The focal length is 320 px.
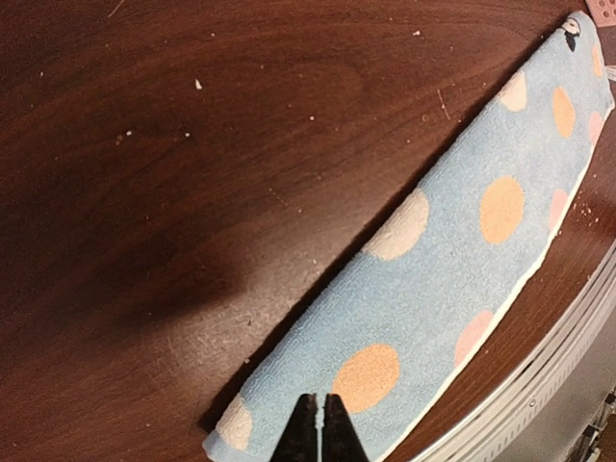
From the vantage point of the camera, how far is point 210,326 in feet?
0.45

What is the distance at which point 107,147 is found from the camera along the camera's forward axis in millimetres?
108

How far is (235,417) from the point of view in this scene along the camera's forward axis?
0.439ft

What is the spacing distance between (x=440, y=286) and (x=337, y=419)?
12.5cm

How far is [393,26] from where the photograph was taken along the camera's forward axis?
144 mm

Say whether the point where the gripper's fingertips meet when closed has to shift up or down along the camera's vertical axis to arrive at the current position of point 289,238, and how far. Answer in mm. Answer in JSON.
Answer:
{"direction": "up", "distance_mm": 54}

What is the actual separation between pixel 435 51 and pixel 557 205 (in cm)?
16.6

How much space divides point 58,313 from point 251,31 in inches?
5.91

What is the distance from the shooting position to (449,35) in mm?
159

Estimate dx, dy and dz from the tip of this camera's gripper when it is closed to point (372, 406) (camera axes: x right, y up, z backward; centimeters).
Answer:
(3.2, -4.5, -8.0)

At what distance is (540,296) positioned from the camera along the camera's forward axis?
0.795 feet

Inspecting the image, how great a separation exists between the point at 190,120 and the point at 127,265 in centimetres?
6.5

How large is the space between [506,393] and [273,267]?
0.875ft

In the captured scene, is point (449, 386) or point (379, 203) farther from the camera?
point (449, 386)

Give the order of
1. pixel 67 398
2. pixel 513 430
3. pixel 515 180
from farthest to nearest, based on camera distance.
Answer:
pixel 513 430 → pixel 515 180 → pixel 67 398

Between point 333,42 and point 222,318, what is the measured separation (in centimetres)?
13.8

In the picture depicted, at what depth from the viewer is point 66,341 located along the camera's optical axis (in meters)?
0.11

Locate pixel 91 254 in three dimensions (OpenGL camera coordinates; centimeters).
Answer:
(-9.2, -0.6, -11.2)

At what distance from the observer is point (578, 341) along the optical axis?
308 millimetres

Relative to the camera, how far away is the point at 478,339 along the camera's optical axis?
0.20 m

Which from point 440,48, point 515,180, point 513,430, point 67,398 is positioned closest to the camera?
point 67,398

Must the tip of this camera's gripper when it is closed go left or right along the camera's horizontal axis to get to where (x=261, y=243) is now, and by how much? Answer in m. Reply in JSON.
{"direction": "left", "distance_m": 0.025}

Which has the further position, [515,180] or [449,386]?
[449,386]

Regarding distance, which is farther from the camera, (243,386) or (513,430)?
(513,430)

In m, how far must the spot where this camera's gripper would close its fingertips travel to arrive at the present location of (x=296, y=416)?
0.02

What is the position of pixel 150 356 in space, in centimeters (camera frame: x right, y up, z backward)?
(-7.5, -5.3, -12.8)

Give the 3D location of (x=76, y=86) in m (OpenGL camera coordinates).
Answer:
(-0.098, 0.063, -0.097)
